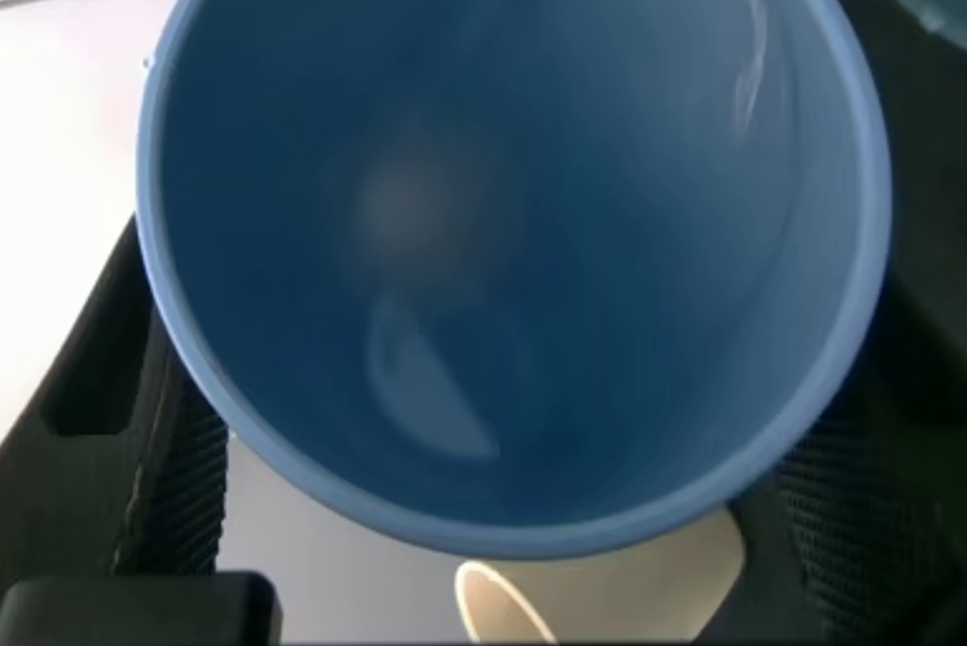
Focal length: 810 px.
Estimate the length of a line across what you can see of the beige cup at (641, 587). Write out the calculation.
Actual span ≈ 11.8 cm
Edge pixels: (463, 624), (741, 567)
Span in the image = √((741 − 463)² + (624 − 567)²) = 284 px
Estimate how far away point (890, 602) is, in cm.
7.5
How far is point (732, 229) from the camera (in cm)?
10.0
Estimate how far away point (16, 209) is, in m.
0.444
